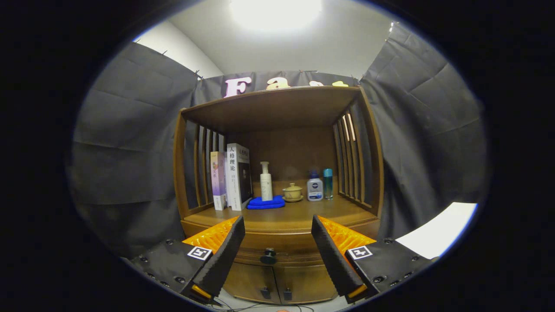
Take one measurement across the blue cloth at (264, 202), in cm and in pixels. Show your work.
Physical span ≈ 12.9 cm
Edges: (248, 204), (284, 201)
Span in pixels = √((284 - 248)² + (204 - 201)²) = 36 px
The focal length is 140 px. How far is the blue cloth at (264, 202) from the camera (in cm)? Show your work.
Distance = focal length × physical span / span in pixels = 140 × 12.9 / 36 = 50.2 cm
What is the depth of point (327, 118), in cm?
53.5
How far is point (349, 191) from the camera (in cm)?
48.8
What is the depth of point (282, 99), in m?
0.372
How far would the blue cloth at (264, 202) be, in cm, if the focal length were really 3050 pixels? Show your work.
Distance = focal length × physical span / span in pixels = 3050 × 12.9 / 36 = 1092.9 cm
